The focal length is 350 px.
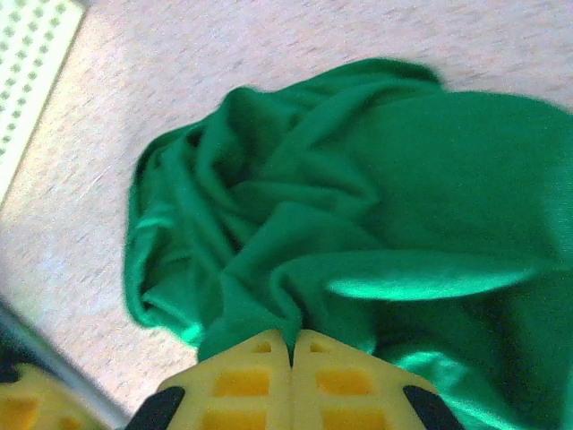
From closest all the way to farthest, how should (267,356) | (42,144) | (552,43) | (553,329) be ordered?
(267,356), (553,329), (552,43), (42,144)

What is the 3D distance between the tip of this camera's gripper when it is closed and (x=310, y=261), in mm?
38

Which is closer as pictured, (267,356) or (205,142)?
(267,356)

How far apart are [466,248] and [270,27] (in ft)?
0.71

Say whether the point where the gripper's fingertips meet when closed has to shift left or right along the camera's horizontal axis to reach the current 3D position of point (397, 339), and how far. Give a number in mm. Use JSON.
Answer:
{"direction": "right", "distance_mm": 44}

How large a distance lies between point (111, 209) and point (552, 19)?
0.35m

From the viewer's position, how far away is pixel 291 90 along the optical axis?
0.23 metres

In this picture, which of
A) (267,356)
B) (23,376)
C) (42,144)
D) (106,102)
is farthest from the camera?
(42,144)

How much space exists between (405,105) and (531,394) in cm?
13.3

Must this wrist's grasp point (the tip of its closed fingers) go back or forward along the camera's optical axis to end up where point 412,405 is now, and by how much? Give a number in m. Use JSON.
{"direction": "back", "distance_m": 0.036}

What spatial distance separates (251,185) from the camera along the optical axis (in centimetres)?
20.9

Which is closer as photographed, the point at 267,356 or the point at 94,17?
the point at 267,356

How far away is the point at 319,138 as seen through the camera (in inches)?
7.18

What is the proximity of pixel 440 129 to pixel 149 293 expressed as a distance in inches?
8.46

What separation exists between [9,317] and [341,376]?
0.44m

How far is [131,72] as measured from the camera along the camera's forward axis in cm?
33.2

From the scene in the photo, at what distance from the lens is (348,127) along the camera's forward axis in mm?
180

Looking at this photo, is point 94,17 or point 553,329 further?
point 94,17

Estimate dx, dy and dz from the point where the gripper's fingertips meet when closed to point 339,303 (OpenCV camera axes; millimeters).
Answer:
(17, -5, 32)

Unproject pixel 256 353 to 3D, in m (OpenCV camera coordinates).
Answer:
(-0.007, 0.030, 0.077)

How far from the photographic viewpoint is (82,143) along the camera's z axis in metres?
0.35

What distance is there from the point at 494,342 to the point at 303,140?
0.13 meters

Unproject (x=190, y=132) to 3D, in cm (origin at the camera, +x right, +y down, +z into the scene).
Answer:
(-6.2, -5.5, 22.2)

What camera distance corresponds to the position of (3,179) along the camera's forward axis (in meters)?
0.39

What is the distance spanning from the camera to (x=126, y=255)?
274 mm

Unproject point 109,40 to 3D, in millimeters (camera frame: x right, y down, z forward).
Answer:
(-181, -181, 352)

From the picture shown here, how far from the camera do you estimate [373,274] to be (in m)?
0.13
